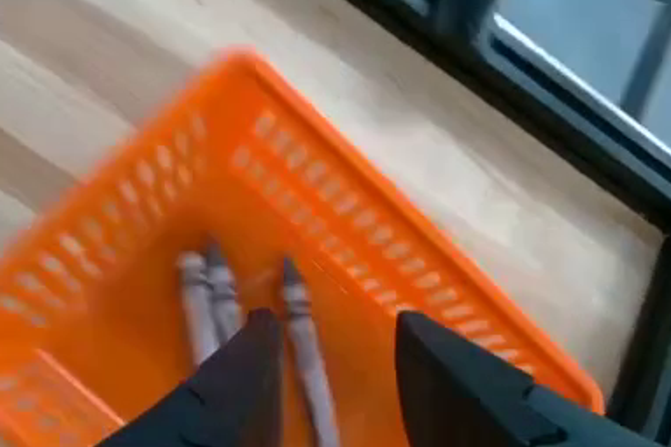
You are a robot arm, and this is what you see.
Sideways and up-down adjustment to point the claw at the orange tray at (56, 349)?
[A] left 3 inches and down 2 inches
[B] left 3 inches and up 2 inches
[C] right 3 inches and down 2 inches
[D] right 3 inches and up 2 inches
[A]
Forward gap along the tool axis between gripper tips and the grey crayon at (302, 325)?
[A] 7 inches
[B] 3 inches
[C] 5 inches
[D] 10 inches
[B]
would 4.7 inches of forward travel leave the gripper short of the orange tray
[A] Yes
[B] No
[B]
